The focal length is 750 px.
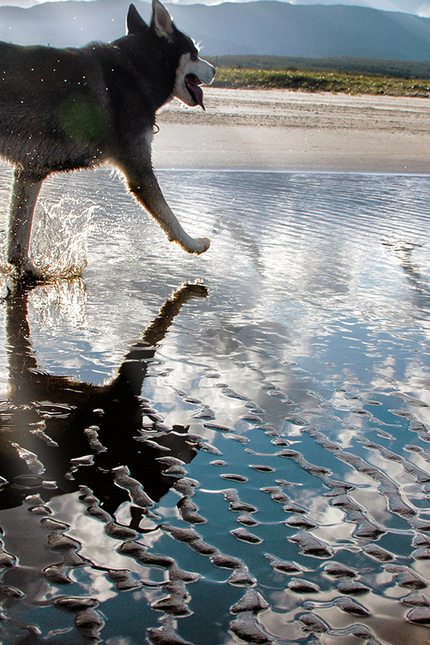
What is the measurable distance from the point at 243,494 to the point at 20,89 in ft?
17.7

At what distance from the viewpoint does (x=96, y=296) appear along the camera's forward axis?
25.3 ft

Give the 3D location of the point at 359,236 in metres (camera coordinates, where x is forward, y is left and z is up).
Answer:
(11.03, -2.14, 1.29)

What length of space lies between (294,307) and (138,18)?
4358 millimetres

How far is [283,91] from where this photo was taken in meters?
42.7

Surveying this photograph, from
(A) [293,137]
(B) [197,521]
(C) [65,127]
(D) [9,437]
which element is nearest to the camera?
(B) [197,521]

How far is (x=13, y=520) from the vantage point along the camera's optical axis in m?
3.72

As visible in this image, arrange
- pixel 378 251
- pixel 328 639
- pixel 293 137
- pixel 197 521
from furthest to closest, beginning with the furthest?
1. pixel 293 137
2. pixel 378 251
3. pixel 197 521
4. pixel 328 639

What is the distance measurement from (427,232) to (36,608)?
9.79 metres

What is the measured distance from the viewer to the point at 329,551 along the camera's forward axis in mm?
3602

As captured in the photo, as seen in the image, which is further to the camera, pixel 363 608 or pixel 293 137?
pixel 293 137

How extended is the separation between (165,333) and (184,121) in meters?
18.9

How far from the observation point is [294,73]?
6033 centimetres

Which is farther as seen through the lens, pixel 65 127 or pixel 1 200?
pixel 1 200

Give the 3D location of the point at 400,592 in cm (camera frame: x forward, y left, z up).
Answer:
(335, -82, -119)

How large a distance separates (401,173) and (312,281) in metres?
10.9

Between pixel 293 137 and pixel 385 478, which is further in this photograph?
pixel 293 137

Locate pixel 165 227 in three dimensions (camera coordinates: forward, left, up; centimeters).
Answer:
(876, 58, 113)

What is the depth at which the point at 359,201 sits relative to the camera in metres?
14.0

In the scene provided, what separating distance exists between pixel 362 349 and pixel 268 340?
81cm

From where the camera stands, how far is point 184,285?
815cm

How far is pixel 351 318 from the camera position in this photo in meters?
7.31

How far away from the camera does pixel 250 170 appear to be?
16697 millimetres
